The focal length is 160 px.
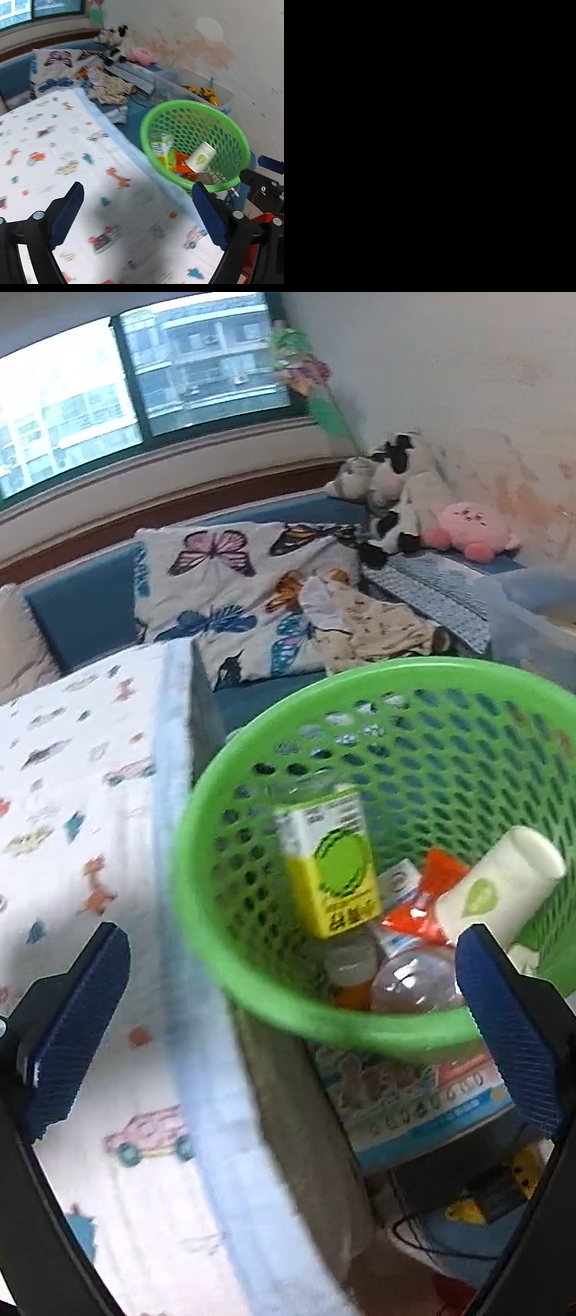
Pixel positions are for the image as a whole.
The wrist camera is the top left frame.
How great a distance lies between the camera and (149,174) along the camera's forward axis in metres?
0.288

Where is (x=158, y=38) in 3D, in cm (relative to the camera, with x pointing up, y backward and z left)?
(78.1, -99.1, -13.1)

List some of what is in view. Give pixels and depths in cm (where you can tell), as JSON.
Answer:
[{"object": "yellow-green labelled bottle", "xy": [161, 147], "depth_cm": 36.8}, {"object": "white paper cup", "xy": [200, 158], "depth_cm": 42.5}, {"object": "red stool", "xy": [252, 257]}, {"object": "white sheet", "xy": [36, 161], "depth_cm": 26.9}, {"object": "green mesh basket", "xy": [242, 144]}]

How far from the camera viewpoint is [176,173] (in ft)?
1.463

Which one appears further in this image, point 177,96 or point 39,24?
point 39,24

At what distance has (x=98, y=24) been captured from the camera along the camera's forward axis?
127.0 centimetres

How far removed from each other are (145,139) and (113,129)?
0.301ft

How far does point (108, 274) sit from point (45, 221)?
171 millimetres

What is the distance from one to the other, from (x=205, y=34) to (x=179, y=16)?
23.1cm

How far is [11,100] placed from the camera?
80.4 centimetres

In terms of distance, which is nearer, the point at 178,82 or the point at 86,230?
the point at 86,230

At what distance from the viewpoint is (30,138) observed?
0.311 meters

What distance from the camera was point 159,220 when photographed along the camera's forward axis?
227 millimetres

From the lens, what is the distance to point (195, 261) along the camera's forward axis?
0.585 feet

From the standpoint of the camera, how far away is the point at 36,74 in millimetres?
818

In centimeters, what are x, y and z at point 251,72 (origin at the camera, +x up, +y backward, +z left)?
(38.5, -65.1, -61.4)

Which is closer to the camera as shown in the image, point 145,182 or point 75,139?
point 145,182

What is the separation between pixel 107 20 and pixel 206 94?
1.277m
